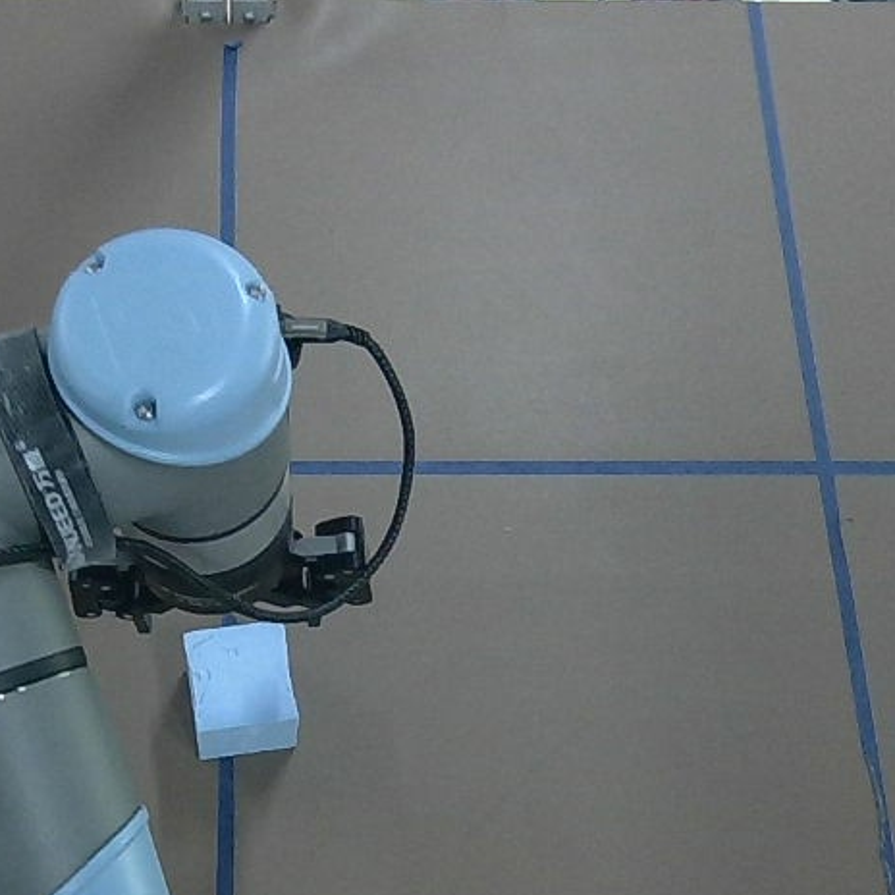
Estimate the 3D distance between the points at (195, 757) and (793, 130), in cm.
64.9
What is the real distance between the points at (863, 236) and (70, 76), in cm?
59.5
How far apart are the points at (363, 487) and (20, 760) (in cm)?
49.3
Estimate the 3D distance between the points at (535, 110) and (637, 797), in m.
0.53
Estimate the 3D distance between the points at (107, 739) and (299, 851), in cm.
36.0
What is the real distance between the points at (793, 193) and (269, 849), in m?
0.61
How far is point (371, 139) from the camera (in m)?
1.00
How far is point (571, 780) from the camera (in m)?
0.82
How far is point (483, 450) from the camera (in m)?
0.90
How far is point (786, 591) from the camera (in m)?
0.87
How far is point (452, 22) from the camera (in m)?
1.03
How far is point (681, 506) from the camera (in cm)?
89.4
